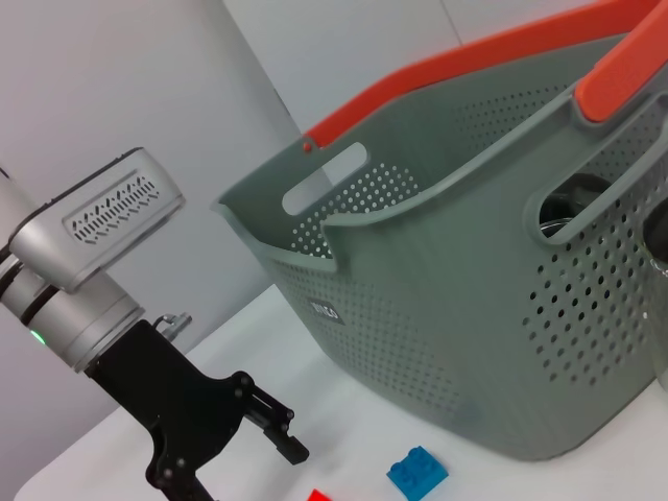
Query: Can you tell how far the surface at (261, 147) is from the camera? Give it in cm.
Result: Approximately 90.4cm.
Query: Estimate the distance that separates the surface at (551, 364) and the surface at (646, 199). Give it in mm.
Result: It comes to 110mm.
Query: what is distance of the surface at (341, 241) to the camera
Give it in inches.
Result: Looks like 13.8in.
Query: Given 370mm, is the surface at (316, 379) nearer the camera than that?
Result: Nope
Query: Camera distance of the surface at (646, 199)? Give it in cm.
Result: Roughly 36.7cm.
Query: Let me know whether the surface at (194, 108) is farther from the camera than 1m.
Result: Nope
